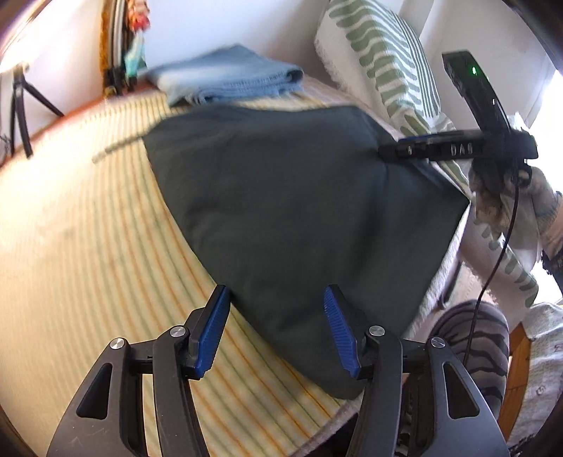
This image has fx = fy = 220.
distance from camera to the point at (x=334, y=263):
14.3 centimeters
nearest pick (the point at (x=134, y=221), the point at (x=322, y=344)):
the point at (x=322, y=344)
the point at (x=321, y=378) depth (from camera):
11.0 centimeters
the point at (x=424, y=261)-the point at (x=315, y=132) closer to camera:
the point at (x=424, y=261)
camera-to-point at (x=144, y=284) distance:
12.6 centimeters
